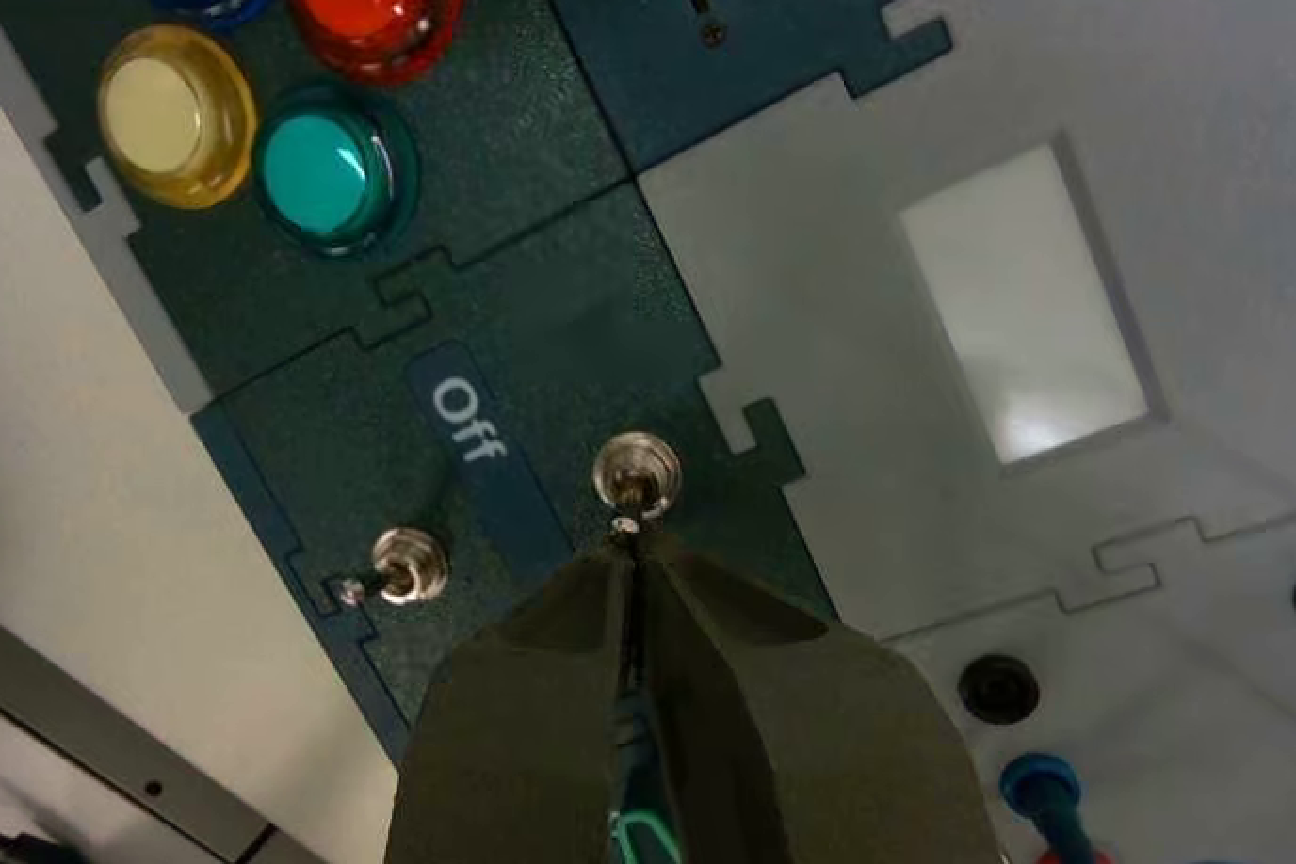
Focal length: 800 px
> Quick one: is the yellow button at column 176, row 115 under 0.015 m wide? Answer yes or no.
no
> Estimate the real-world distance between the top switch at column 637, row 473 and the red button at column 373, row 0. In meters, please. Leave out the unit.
0.095
